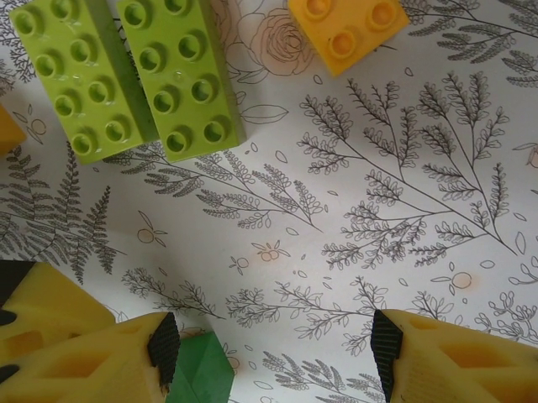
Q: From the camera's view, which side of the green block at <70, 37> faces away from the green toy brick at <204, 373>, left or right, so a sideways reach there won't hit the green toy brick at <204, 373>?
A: left
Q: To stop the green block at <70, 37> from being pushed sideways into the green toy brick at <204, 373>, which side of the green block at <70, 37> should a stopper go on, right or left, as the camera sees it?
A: right
